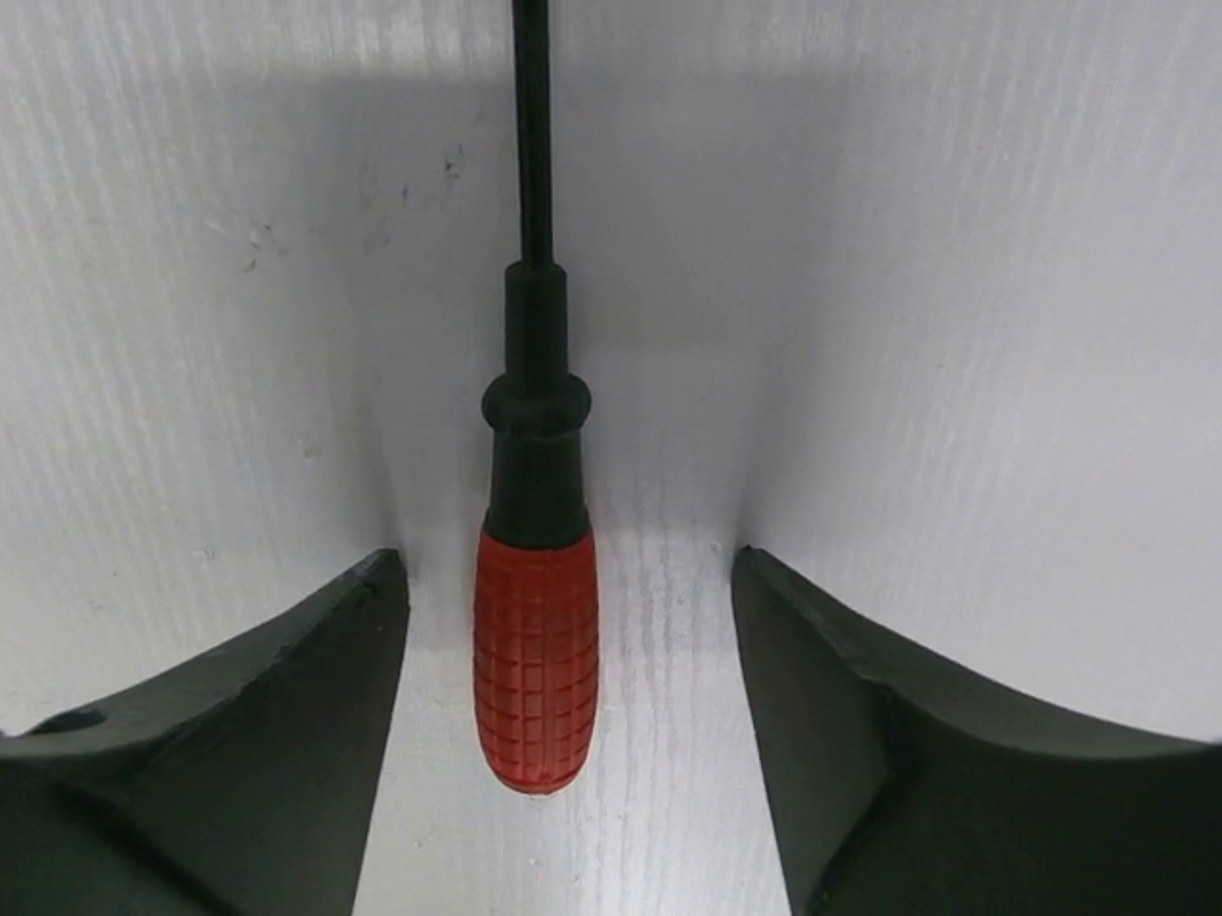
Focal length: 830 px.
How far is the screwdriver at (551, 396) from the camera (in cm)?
12.6
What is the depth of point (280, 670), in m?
0.089
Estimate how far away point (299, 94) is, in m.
0.108
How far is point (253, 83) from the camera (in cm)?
10.8
